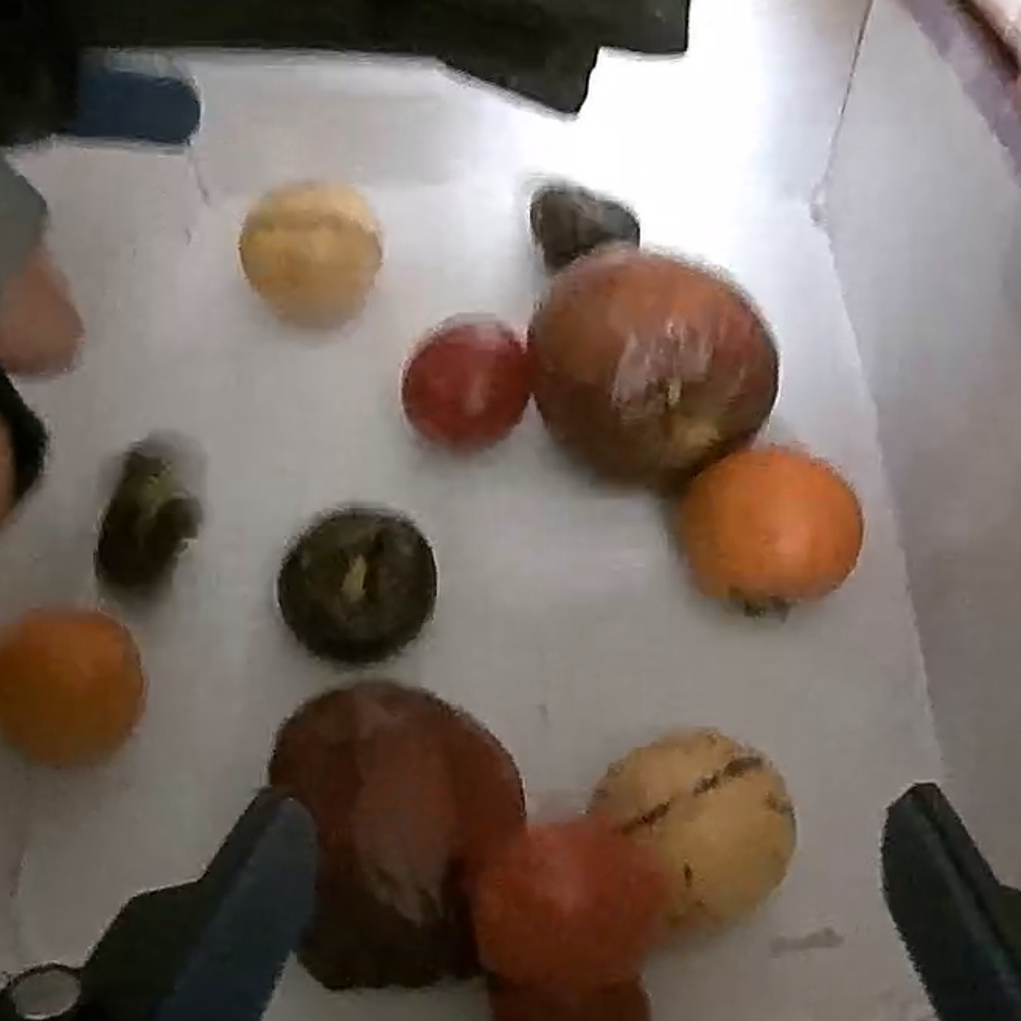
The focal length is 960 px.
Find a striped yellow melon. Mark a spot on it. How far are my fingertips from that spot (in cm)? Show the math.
Where the fingertips would meet: pixel (607, 822), depth: about 12.9 cm
Striped yellow melon: pixel (698, 829), depth: about 18.7 cm
Forward = object depth - fingertip depth = 18.7 - 12.9 = 5.8 cm
Right of the fingertips: about 1.9 cm
Down from the fingertips: about 1.8 cm
Total distance = sqrt(forward^2 + right^2 + down^2) = sqrt(5.8^2 + 1.9^2 + 1.8^2) = 6.4 cm
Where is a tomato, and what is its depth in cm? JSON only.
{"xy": [566, 906], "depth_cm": 16.0}
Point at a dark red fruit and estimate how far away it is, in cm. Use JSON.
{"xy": [387, 821], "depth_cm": 17.4}
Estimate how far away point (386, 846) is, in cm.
17.2
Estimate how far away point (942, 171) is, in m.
0.23
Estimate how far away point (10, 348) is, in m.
0.10
